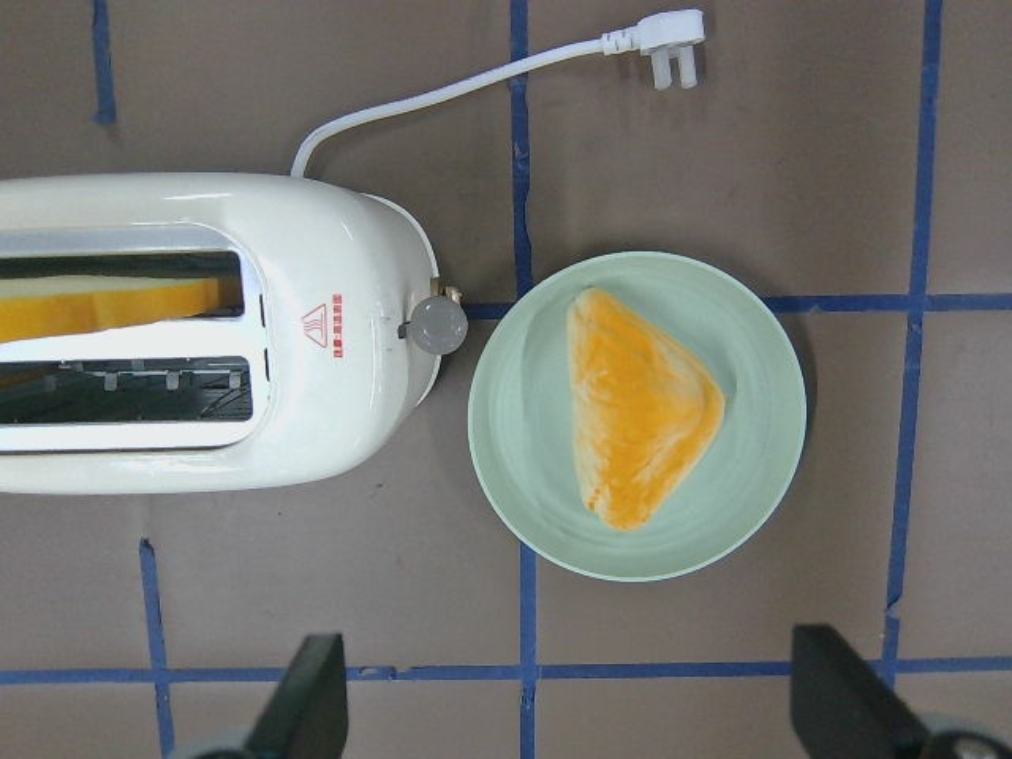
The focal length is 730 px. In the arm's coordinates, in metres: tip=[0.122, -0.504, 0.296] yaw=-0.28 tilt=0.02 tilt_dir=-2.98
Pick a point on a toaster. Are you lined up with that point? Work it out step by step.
Toaster: pixel (275, 388)
Spot straight below the gripper: (539, 425)
Offset right in the picture ≈ -0.108 m
Offset up in the picture ≈ 0.043 m
Picture right, in the arm's axes = (cos(yaw), sin(yaw)) = (cos(-0.28), sin(-0.28)) = (0.961, -0.276)
Picture up, in the arm's axes = (-sin(yaw), cos(yaw)) = (0.276, 0.961)
Move = offset right · picture right + offset up · picture up = -0.108 · (0.961, -0.276) + 0.043 · (0.276, 0.961) = (-0.092, 0.071) m
New position = tip + move = (0.122, -0.504) + (-0.092, 0.071) = (0.030, -0.433) m
Length of the move = √((-0.092)² + 0.071²) = 0.116 m
Lined up (within 0.02 m)? 0.116 ≥ 0.02, so no
